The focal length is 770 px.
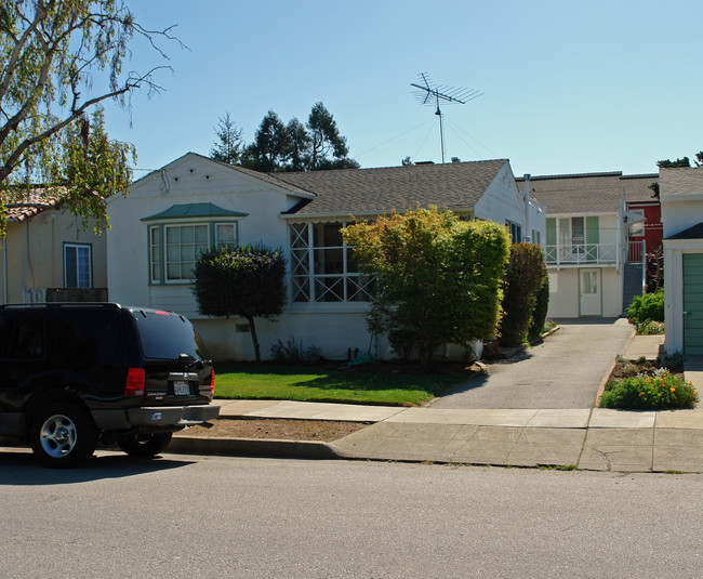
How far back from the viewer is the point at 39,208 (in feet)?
72.5

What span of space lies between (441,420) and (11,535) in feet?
21.6

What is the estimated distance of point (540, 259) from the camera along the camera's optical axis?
20391 millimetres

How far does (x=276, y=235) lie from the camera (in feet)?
62.8

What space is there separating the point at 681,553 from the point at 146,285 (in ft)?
55.1

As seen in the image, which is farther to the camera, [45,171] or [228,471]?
[45,171]

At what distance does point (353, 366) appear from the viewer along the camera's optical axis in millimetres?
17422

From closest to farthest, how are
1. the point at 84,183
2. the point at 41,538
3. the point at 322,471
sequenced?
the point at 41,538
the point at 322,471
the point at 84,183

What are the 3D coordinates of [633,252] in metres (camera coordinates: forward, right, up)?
(38.44, 14.09, 1.84)

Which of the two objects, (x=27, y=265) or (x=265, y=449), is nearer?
(x=265, y=449)

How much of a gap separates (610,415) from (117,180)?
9877 millimetres

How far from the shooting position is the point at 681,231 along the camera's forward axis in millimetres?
17000

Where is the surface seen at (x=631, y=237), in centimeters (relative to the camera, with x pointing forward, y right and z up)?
(3928, 1429, 265)

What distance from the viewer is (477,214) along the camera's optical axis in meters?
18.3

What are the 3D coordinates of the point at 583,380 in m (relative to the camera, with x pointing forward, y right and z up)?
(14.56, 4.39, -1.72)

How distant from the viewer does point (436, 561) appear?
17.1ft

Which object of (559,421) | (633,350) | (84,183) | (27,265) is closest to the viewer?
(559,421)

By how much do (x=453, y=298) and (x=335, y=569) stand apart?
34.9 ft

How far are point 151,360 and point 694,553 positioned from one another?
19.2 feet

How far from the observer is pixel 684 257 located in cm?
1644

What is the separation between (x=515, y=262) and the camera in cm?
1900

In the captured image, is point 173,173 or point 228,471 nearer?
point 228,471

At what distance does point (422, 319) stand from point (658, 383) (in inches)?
204
